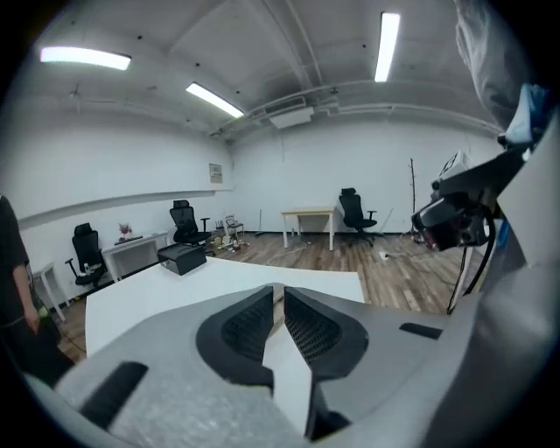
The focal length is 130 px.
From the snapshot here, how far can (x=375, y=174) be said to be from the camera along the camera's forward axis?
2.47 metres

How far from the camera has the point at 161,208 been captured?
2.10 meters

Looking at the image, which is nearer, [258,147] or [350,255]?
[350,255]

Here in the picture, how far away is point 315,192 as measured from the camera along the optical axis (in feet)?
10.09

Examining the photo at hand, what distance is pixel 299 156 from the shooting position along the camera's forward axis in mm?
3031

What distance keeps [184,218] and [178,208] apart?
207mm

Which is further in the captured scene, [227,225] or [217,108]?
[227,225]

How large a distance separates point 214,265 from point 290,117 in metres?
3.06

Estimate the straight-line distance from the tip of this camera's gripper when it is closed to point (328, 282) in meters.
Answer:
0.30

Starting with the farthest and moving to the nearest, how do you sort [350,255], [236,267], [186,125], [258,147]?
[258,147] > [186,125] > [350,255] > [236,267]

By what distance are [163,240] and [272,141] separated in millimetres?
3454

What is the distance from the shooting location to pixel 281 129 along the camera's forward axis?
3.04 meters

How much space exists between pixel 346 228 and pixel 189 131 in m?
4.42

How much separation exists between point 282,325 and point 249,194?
12.384 feet

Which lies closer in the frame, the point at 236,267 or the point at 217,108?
the point at 236,267

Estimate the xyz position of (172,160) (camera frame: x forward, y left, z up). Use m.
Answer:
(2.180, 2.281, 1.302)

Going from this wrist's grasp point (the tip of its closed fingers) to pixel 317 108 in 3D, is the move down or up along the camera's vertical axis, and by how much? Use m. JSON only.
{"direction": "up", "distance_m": 2.360}

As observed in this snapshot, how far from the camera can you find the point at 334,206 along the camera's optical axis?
116.71 inches

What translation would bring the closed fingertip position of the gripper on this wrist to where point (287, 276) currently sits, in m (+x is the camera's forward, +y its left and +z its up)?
(0.296, -0.014, -0.124)

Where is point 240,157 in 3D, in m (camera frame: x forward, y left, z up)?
(3.648, 1.219, 1.958)

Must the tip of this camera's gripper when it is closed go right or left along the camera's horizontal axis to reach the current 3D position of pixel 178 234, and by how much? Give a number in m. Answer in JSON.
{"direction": "left", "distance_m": 1.870}

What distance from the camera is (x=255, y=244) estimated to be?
2981 millimetres

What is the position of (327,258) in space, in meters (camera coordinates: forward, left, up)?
(2.005, -0.751, -0.587)

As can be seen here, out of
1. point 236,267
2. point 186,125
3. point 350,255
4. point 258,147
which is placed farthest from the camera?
point 258,147

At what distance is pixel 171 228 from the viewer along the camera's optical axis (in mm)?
2303

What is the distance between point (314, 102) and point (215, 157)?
2826 mm

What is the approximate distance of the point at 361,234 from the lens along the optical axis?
2.50 m
